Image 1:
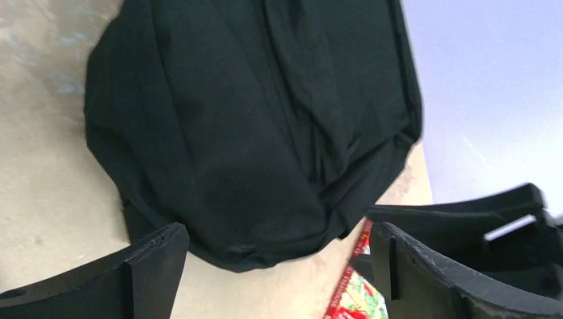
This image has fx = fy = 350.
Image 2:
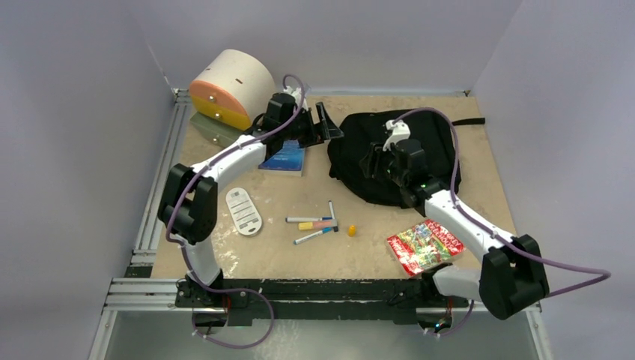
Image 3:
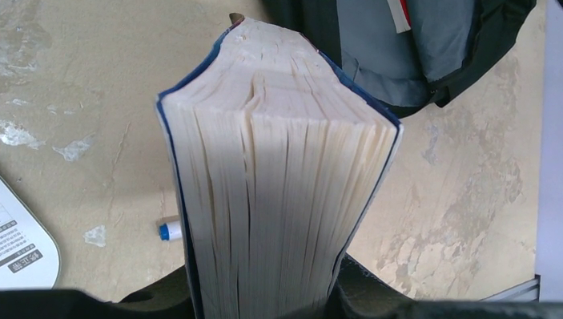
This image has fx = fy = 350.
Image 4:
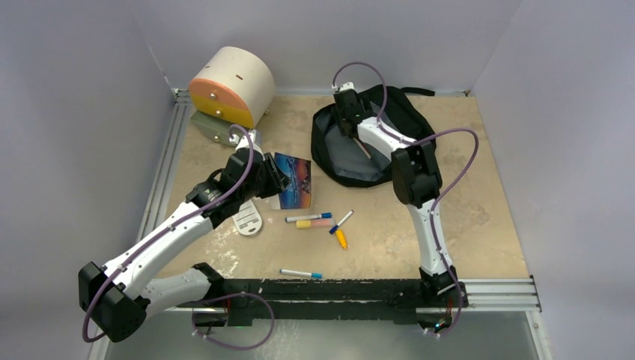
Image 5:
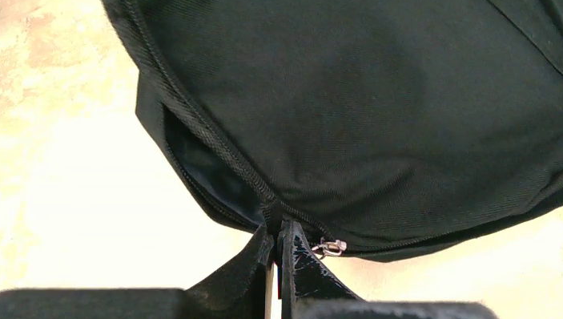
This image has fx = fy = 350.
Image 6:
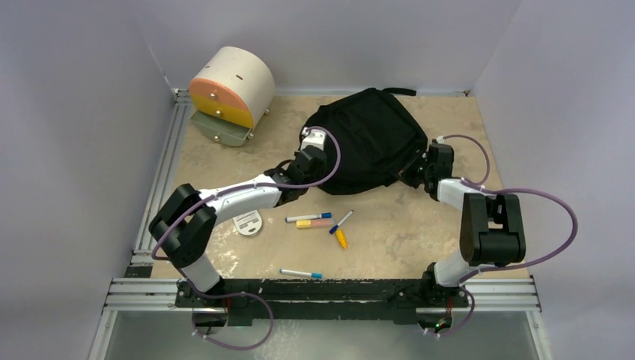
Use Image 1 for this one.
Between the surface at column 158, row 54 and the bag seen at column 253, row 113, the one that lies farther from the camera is the bag seen at column 253, row 113.
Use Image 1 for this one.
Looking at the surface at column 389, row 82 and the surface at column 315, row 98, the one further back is the surface at column 389, row 82.
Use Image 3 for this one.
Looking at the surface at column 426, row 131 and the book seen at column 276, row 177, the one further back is the surface at column 426, row 131.
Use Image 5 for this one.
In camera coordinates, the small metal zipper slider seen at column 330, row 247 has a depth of 20.2 cm.
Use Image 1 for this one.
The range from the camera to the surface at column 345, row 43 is 42.0 cm.
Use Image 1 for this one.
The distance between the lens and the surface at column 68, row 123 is 25.3 cm.
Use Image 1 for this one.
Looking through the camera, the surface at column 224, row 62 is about 24.2 cm away.
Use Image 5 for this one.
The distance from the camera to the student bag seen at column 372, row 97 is 22.5 cm.
